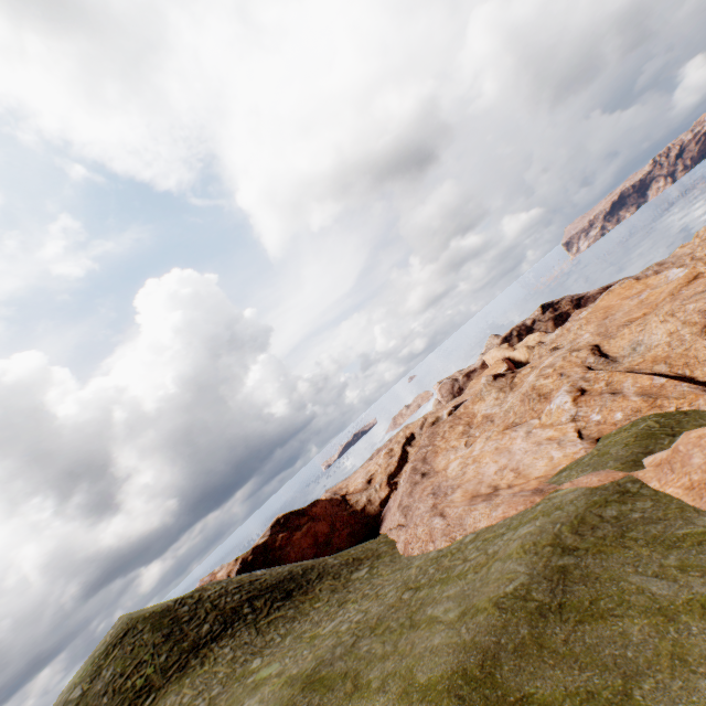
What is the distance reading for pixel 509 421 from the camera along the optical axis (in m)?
35.4

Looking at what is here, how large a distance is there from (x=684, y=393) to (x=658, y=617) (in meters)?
17.0

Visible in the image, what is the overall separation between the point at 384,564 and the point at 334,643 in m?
10.5

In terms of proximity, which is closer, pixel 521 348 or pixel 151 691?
pixel 151 691

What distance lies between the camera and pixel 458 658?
32.6 ft

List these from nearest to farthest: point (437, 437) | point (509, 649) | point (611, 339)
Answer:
point (509, 649) → point (611, 339) → point (437, 437)

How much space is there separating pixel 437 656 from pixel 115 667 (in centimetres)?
2398

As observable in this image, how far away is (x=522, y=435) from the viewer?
28.7m

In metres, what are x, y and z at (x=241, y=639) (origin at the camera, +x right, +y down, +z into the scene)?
(-6.95, 17.76, 21.91)

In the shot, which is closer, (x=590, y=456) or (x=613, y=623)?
(x=613, y=623)

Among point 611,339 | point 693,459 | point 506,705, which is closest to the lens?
point 506,705

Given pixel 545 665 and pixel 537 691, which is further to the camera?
pixel 545 665

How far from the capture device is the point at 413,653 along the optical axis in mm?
11727

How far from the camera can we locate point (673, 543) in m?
10.5

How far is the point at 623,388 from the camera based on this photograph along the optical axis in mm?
24328

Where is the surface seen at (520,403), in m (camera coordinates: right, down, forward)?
(16.38, 4.92, 34.59)

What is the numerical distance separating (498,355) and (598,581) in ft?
235

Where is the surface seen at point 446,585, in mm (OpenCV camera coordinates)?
(4190, 10438, 15867)

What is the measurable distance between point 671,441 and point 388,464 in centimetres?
4753

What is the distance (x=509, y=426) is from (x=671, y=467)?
2141cm

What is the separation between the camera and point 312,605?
23.8 m

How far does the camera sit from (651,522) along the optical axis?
39.0ft

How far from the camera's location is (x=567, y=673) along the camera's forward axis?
8117mm
